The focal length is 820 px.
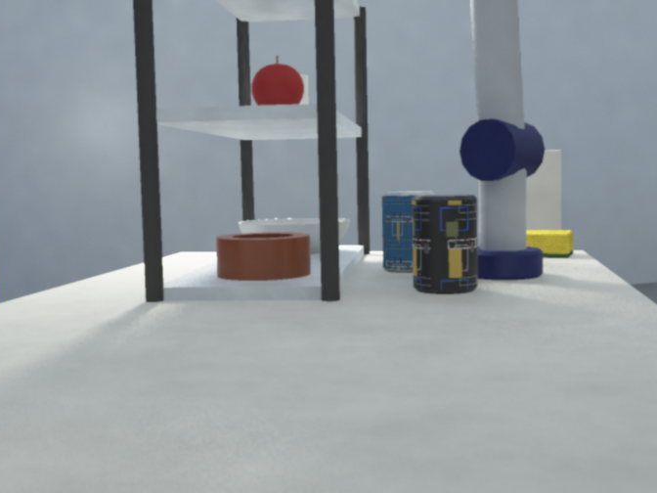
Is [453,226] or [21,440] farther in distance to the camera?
[453,226]

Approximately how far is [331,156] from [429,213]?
0.130 m

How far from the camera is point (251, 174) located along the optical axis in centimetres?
139.3

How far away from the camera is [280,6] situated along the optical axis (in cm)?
125.4

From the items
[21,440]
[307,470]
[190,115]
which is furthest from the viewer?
[190,115]

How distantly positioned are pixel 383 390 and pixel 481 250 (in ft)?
1.830

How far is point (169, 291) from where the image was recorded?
913 millimetres

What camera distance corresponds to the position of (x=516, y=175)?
102.9cm

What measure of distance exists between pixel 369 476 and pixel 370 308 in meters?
0.462

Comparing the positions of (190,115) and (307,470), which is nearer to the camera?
(307,470)

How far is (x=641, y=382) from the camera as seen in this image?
1.710ft

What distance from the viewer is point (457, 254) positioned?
90.8 cm

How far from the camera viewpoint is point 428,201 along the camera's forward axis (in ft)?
2.980

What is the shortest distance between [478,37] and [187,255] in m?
0.653

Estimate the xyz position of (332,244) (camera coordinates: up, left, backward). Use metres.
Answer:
(0.003, -0.005, -0.877)

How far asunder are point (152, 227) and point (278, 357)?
1.106 feet

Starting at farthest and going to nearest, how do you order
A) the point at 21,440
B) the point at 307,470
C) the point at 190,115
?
the point at 190,115 → the point at 21,440 → the point at 307,470

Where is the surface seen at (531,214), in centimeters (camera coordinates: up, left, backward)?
(10.6, -67.8, -272.2)

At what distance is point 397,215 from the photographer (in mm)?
1109

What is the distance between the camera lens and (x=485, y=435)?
0.425 m

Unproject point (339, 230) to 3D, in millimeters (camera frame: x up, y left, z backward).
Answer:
(24, -17, -1232)

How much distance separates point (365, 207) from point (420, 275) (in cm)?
46.0
